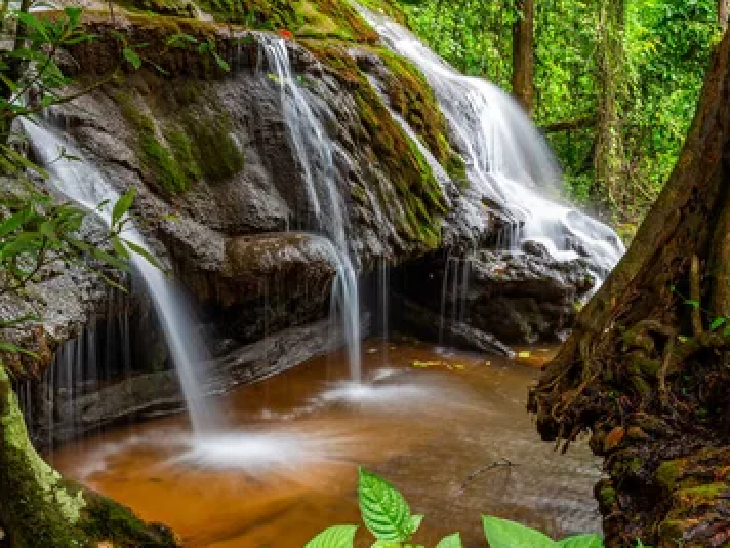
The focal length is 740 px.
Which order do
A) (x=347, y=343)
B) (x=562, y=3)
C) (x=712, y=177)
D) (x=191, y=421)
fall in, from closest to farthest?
(x=712, y=177)
(x=191, y=421)
(x=347, y=343)
(x=562, y=3)

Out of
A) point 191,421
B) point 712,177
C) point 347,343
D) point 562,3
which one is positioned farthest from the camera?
point 562,3

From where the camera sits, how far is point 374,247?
23.2 feet

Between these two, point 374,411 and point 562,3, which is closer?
point 374,411

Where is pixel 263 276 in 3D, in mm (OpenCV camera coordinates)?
(-809, 21, 6073)

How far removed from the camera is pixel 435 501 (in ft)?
15.3

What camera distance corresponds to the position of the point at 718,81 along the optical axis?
3.70 m

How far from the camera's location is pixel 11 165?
2.07 metres

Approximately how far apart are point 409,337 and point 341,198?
2.15 metres

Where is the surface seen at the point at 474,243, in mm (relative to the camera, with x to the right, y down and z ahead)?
(1244, -343, 8215)

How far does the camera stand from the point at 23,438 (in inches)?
87.6

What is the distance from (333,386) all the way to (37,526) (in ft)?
15.6

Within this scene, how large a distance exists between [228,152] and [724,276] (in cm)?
420

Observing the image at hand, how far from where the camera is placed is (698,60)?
41.7 feet

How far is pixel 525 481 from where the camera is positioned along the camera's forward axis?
16.5ft

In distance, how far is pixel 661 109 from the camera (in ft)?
39.9

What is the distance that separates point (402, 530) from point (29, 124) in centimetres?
485

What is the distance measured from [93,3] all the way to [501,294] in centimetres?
478

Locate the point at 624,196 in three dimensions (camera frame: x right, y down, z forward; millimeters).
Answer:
(4396, -1319, 12144)

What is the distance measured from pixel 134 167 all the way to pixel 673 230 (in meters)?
3.94

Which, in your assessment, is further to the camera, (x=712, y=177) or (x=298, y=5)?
(x=298, y=5)

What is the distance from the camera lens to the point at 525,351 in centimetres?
785

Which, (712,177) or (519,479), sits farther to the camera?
(519,479)
